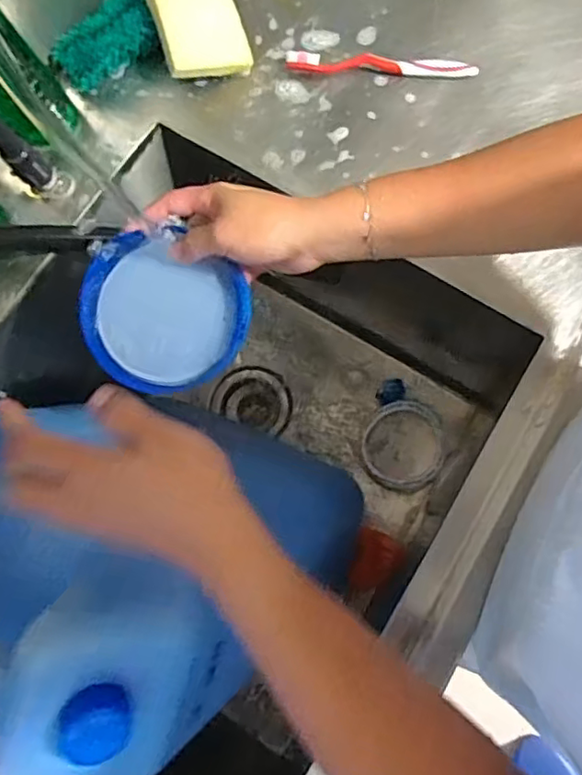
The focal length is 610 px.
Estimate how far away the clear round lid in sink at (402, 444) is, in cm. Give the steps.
Edge pixels: (403, 399), (403, 494)
Actual size across the line of sight ≈ 13.3 cm
Apparent size = 494 − 399 = 95 px
Depth = focal length × actual size ÷ apparent size = 610 × 13.3 ÷ 95 = 85.4 cm
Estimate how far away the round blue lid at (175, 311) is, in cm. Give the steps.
Edge pixels: (78, 311), (252, 311)
Actual size across the line of sight ≈ 12.9 cm
Apparent size = 252 − 78 = 174 px
Depth = focal length × actual size ÷ apparent size = 610 × 12.9 ÷ 174 = 45.2 cm
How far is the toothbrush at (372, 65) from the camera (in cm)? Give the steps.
Edge pixels: (284, 61), (478, 69)
Actual size across the line of sight ≈ 19.2 cm
Apparent size = √((478 − 284)² + (69 − 61)²) = 194 px
Depth = focal length × actual size ÷ apparent size = 610 × 19.2 ÷ 194 = 60.4 cm
